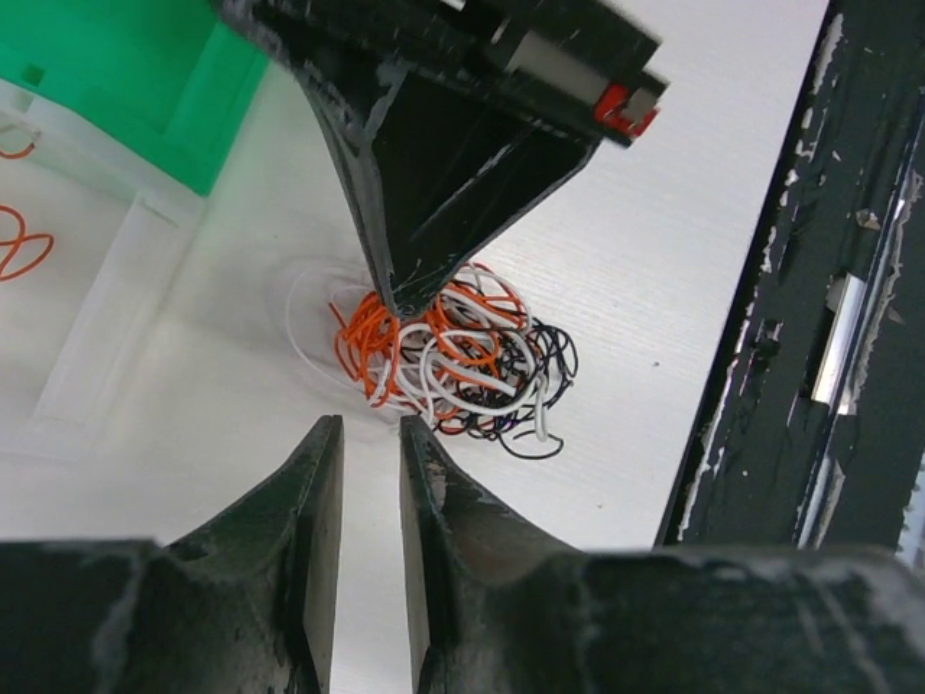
**Question:** sideways offset the green tray at [136, 61] vs gripper
Tell me briefly.
**Answer:** Looks like 4.3 inches to the left.

**Question:** With 5.1 inches more along my pointing direction, would I still be short of the green tray at [136, 61]? True or false?
**Answer:** True.

